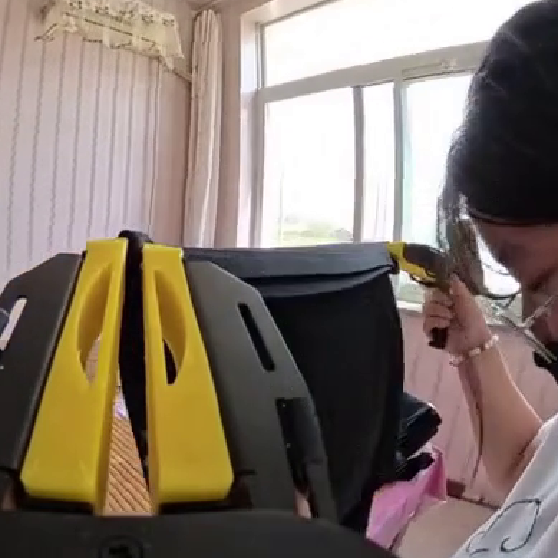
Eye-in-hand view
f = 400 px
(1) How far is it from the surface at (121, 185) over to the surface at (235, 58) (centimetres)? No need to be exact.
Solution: I get 140cm.
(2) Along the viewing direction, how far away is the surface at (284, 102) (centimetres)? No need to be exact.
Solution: Its depth is about 308cm.
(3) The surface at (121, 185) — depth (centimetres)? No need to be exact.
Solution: About 272cm.
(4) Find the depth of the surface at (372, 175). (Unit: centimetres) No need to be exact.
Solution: Depth: 269cm.
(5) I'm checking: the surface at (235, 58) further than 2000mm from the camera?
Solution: yes
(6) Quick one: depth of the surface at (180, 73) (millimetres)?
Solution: About 2977mm from the camera.
